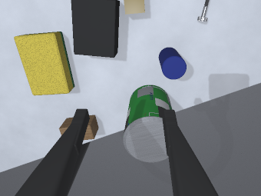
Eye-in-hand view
Operator: Which side of the fingers is the sponge at (x=45, y=62) on, and how far over, in millimeters?
Robot: 138 mm to the left.
Operator: so is the bolt left of the tool tip or what
Robot: Nope.
Operator: How far do I need to slide sideways to line up with the can at (x=146, y=124), in millimeters?
Robot: 20 mm to the right.
Operator: Is the gap between the fingertips and the box at (x=95, y=26) smaller than 98 mm?
Robot: Nope.
Operator: State the lateral offset of the cylinder at (x=172, y=63) with respect to the gripper tips. Use millimeters.
Robot: 54 mm to the right.
Operator: How far does the hand have to reach forward to get level with the bolt, in millimeters?
Robot: 175 mm.
